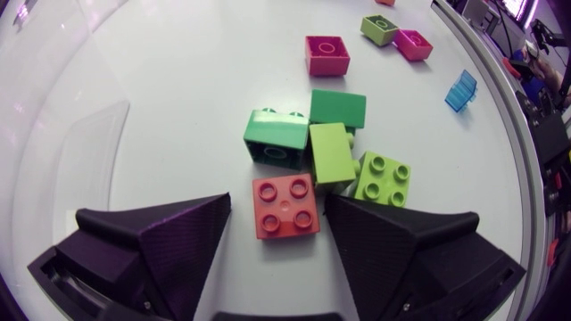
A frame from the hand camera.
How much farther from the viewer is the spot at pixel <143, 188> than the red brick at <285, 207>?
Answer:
25 mm
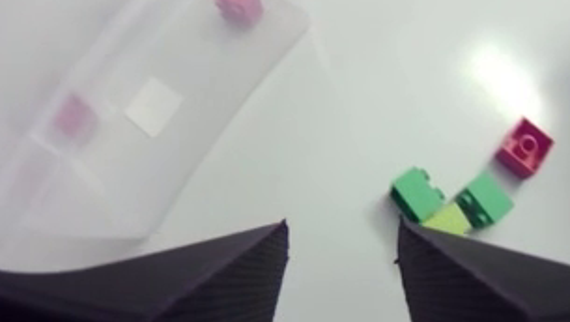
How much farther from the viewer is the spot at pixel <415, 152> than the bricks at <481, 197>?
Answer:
46 mm
